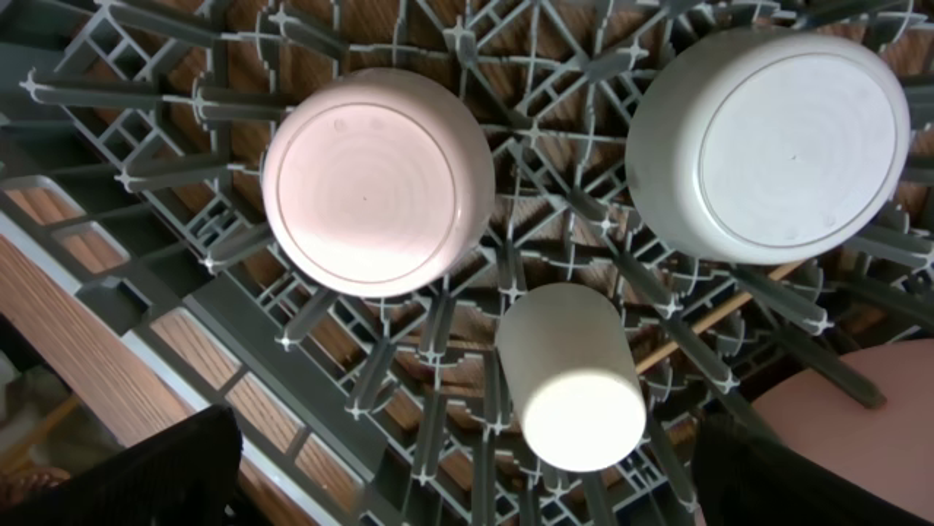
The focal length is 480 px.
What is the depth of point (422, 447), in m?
0.284
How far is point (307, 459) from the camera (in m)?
0.290
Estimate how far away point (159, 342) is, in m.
0.241
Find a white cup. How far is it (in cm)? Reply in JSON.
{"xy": [565, 357], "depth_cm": 21.6}
